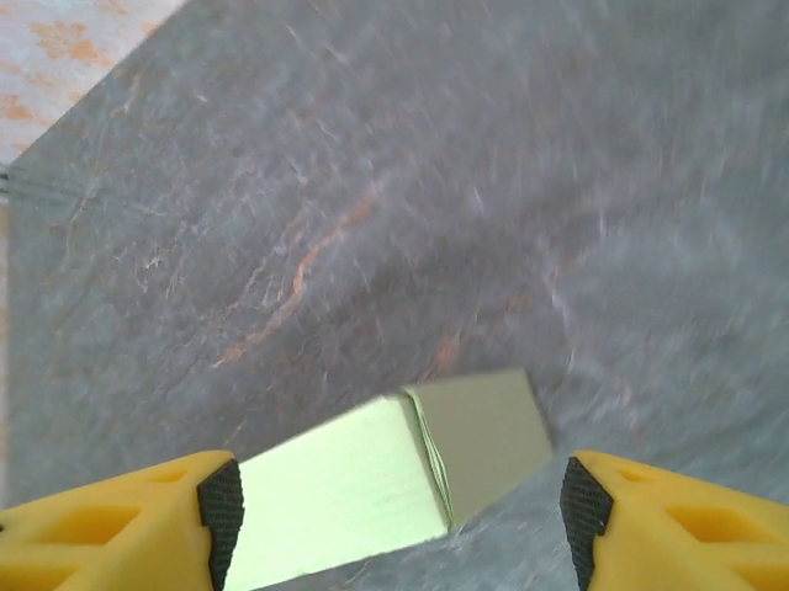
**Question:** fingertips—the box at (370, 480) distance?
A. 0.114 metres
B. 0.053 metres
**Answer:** B.

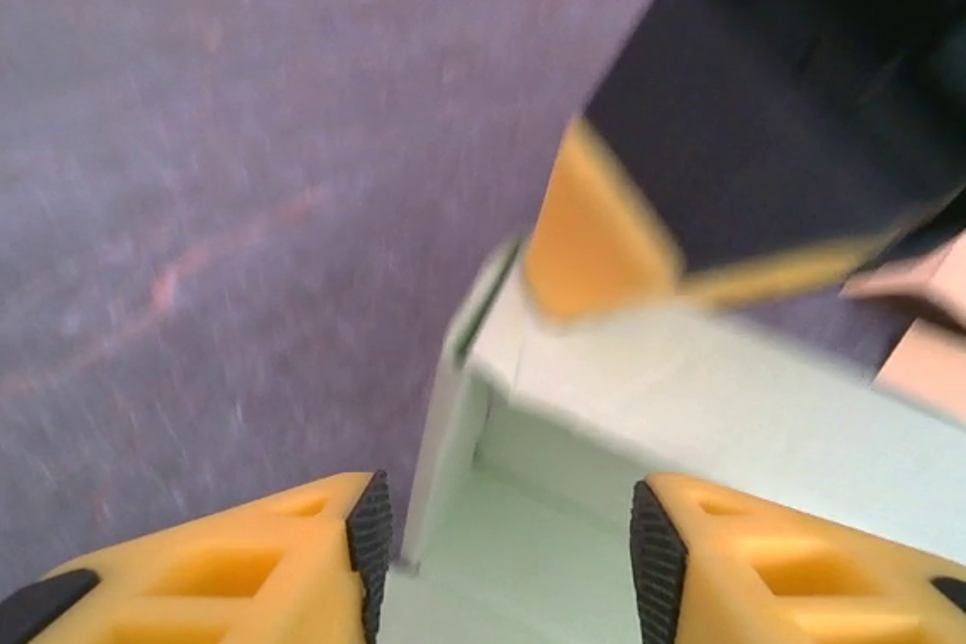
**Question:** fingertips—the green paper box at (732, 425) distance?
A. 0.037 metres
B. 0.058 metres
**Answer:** B.

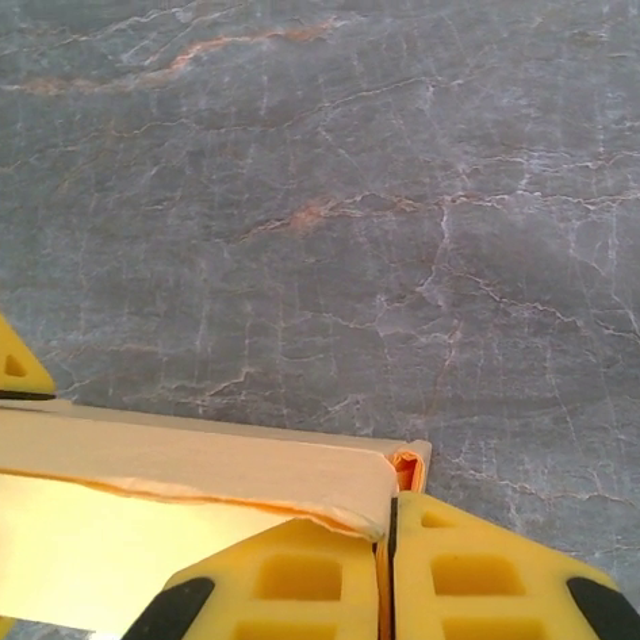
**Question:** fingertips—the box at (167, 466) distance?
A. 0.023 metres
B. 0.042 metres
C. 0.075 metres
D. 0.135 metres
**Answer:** B.

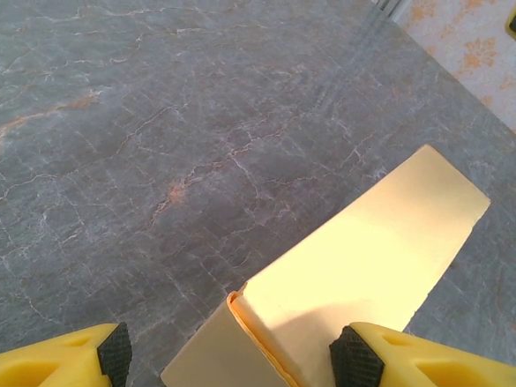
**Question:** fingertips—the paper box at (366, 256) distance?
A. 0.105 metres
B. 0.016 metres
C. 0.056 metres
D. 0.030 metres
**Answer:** C.

